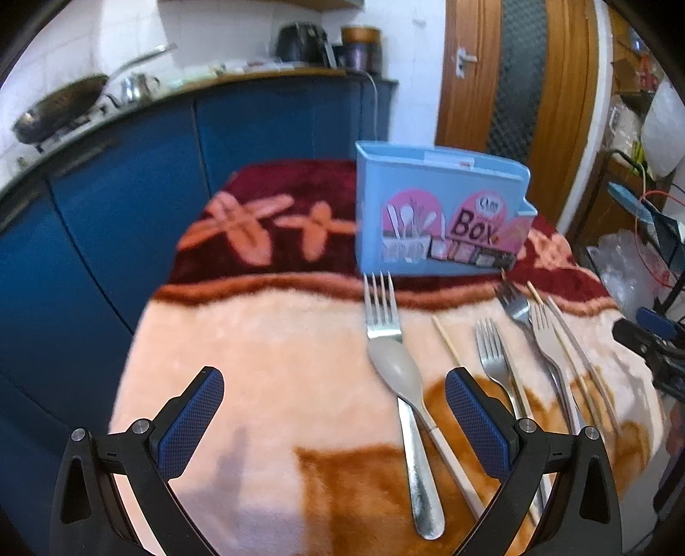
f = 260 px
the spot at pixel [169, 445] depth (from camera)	0.059 m
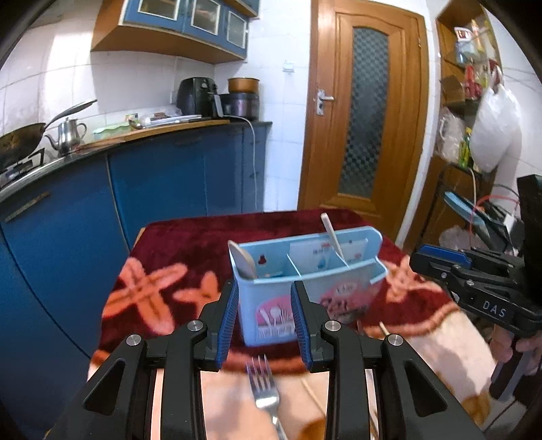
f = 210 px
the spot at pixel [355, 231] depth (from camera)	0.258 m
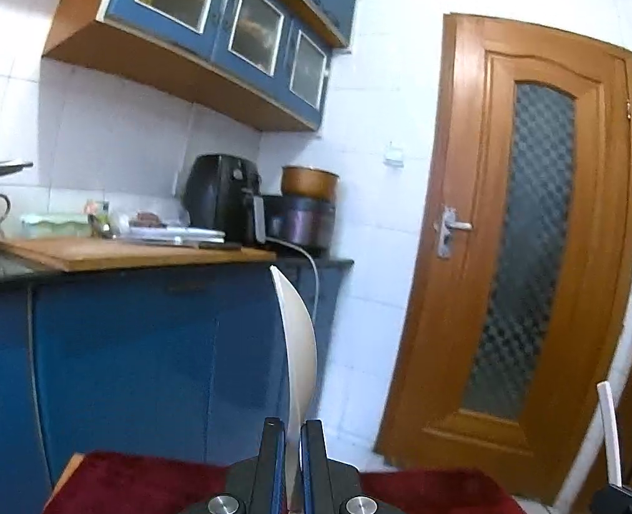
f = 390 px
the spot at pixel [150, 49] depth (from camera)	0.840 m
